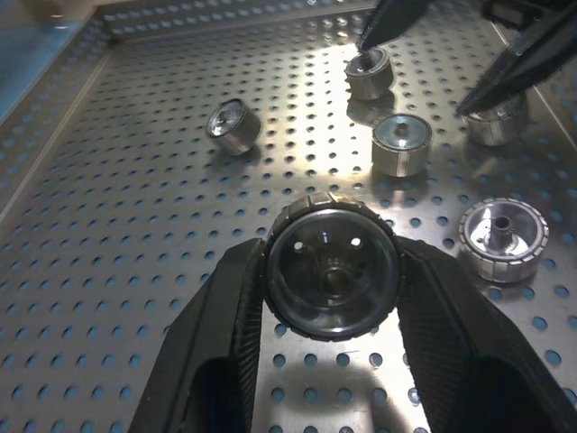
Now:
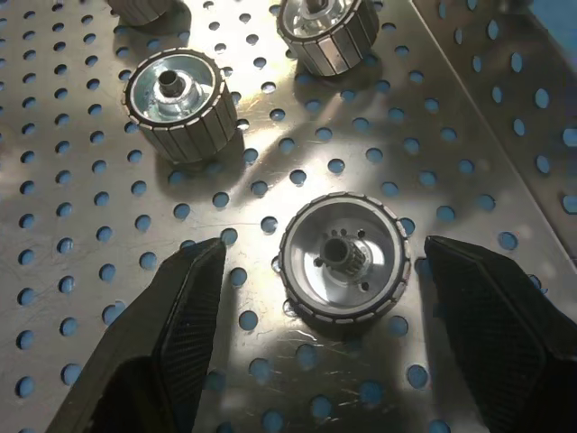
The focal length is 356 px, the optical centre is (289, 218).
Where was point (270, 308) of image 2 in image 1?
hidden
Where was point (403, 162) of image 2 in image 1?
[537, 202]
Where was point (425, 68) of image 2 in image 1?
[558, 152]
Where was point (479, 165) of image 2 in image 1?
out of view
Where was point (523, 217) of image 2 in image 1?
out of view
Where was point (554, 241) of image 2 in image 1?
out of view
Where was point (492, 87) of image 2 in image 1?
out of view
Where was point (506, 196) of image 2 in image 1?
out of view
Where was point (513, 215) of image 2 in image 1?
out of view
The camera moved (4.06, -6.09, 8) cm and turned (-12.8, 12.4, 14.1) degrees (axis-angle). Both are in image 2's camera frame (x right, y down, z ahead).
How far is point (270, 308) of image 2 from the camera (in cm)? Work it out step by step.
In image 1: hidden, so can't triangulate
Estimated depth ≈ 11.1 cm
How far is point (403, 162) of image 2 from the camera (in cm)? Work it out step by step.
In image 1: (537, 202)
Lens distortion: small
Without the rotation = (537, 202) rotated by (12.8, -12.4, -14.1) degrees = (426, 79)
Disparity in y = 79 - 162 = -83 px
Pixels from centre = 79 - 218 = -139 px
Depth = (focal length * move down - pixels from centre * move ahead) / disparity = (356 * (-6.09) - (-139) * 8) / (-83) = (-2168.04 - (-1112)) / (-83) = -1056.04 / (-83) = 12.7 cm
